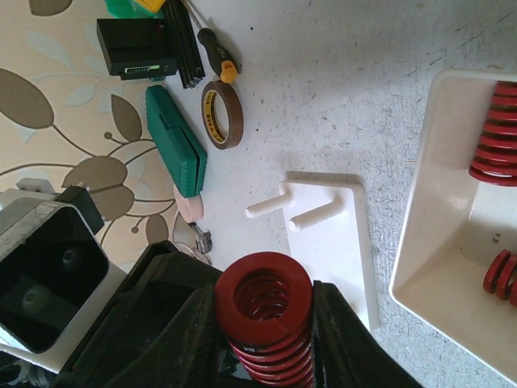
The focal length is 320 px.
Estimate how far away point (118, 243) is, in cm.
75.3
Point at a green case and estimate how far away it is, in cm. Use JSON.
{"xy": [182, 153], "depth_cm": 57.4}
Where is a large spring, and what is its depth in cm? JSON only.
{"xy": [264, 290], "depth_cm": 10.0}
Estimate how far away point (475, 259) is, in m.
0.221
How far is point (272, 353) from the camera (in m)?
0.084
